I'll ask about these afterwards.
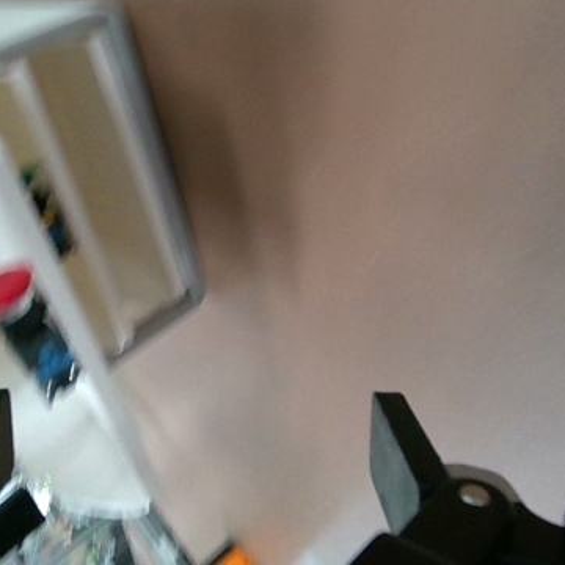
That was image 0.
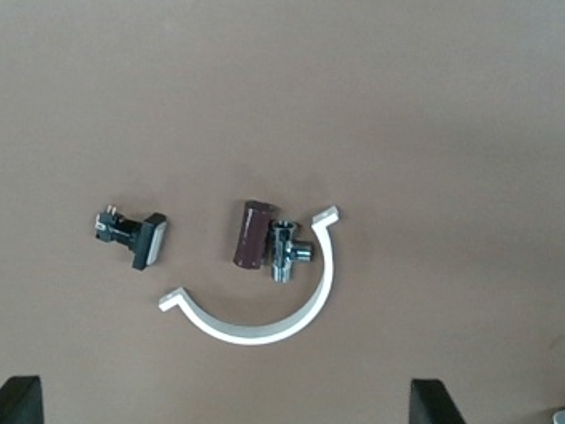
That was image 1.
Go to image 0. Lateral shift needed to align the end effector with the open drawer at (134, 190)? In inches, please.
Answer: left: 2.9 inches
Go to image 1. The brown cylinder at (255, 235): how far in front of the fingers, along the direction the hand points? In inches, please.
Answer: 16.7 inches
